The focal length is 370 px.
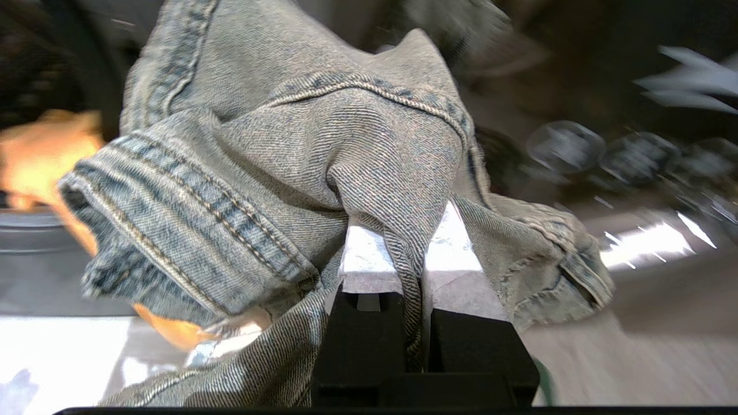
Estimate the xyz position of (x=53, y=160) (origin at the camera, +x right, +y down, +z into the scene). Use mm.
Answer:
(-349, -54, 403)

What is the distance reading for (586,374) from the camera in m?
0.74

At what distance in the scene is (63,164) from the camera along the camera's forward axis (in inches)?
15.83

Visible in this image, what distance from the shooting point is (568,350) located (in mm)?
756

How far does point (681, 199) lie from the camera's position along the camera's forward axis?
0.47m

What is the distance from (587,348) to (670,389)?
0.534 feet

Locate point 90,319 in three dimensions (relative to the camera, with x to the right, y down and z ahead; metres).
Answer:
(-0.560, 0.219, 0.731)

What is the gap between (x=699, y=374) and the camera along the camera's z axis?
2.465 ft

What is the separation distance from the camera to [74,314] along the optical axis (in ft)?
2.32

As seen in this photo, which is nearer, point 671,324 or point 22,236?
point 22,236

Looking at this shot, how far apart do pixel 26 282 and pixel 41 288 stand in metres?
0.02

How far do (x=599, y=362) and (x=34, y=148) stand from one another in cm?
98.6

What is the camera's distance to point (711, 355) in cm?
77.3

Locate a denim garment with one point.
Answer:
(323,168)

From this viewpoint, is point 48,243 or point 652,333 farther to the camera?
point 652,333

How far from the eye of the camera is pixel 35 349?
70.1cm

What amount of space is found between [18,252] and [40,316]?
0.26 meters

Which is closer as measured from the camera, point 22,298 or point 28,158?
point 28,158
